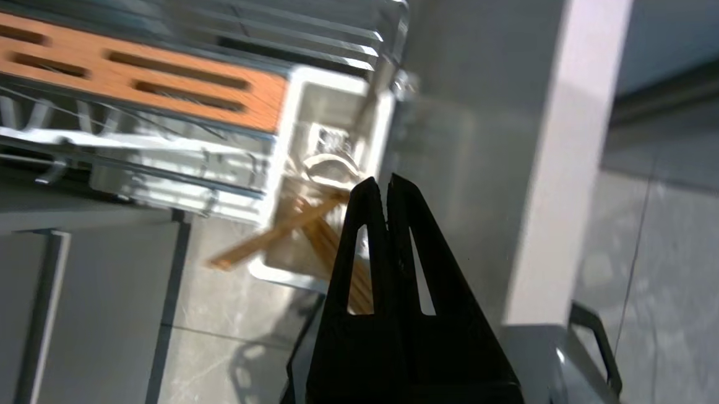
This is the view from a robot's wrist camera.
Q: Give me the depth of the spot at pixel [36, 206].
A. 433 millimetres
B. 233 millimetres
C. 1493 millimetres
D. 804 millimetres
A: A. 433 millimetres
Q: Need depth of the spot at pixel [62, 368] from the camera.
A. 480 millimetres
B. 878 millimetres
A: A. 480 millimetres
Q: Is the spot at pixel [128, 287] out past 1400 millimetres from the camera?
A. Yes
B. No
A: B. No
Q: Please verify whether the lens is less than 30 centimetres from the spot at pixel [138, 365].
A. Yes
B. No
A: B. No
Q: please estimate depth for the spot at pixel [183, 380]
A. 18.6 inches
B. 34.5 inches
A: B. 34.5 inches
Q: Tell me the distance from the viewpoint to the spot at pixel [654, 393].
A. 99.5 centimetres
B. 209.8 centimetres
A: A. 99.5 centimetres
